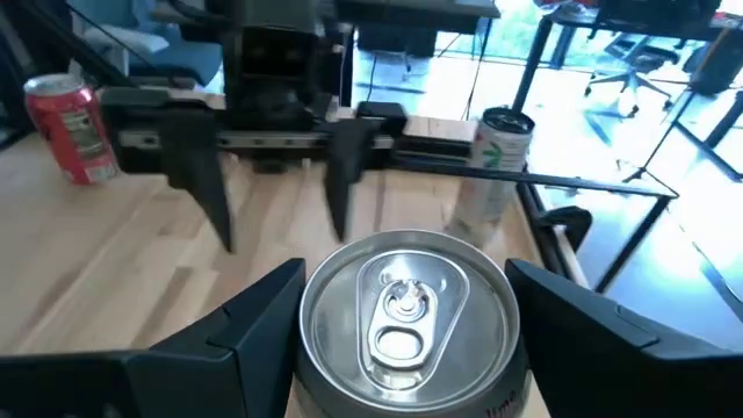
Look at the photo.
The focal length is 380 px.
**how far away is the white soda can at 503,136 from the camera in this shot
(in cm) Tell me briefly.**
The depth of the white soda can at 503,136 is 36.3 centimetres.

